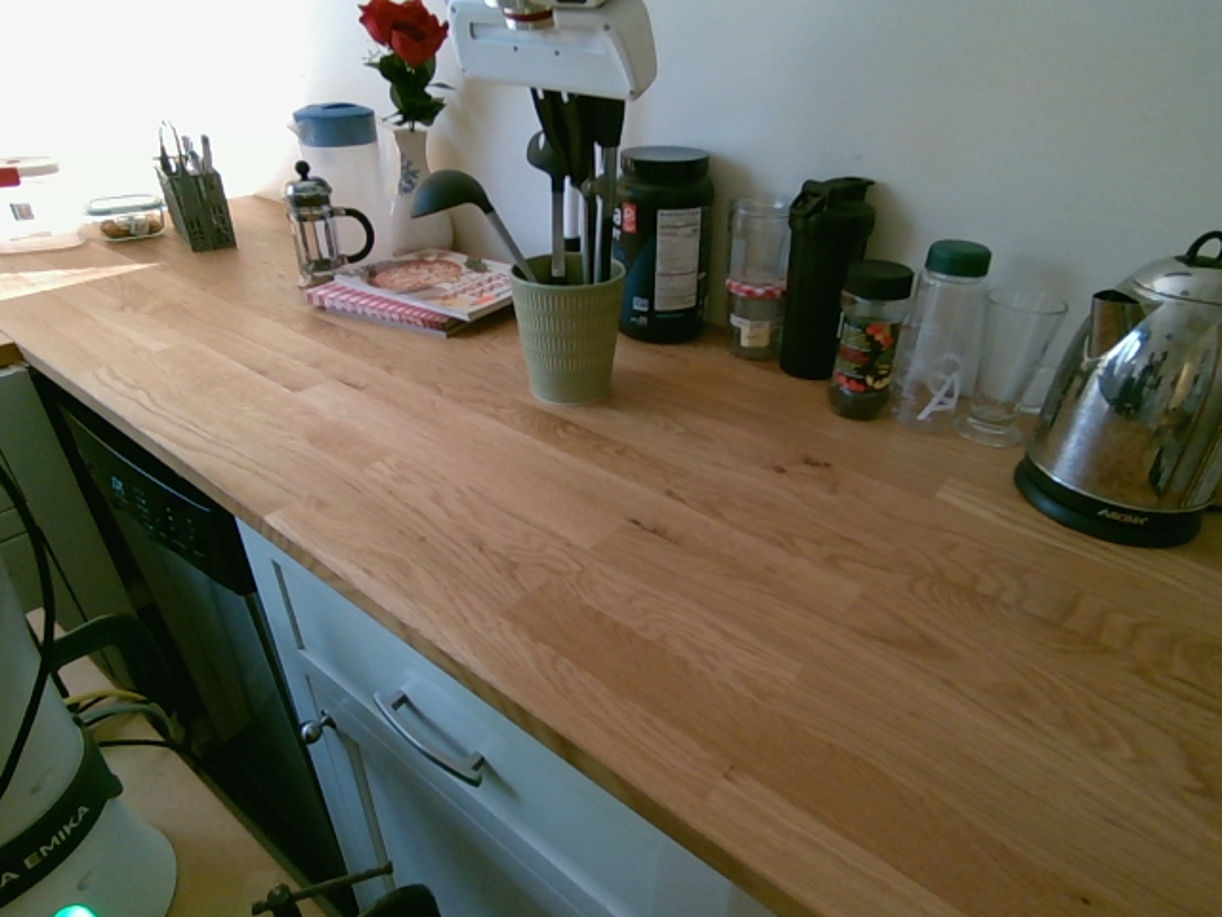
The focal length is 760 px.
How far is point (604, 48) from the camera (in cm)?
61.8
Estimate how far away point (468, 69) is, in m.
0.713
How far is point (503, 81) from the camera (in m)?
0.701
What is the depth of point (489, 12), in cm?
65.2
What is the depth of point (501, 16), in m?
0.649
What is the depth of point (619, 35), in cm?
59.5
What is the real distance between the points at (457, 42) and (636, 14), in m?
0.189
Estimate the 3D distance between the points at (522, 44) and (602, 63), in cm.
8.3
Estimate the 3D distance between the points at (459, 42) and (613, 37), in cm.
17.9
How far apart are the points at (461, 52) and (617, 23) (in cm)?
18.6
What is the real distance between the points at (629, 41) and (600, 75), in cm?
4.4
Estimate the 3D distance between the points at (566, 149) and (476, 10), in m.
0.138
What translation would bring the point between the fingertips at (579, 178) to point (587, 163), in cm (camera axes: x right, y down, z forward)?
0.8, -1.0, -1.5
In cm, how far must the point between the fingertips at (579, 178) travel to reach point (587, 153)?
2.9
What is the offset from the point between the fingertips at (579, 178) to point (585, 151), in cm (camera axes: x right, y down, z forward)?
0.7, -1.6, -2.7
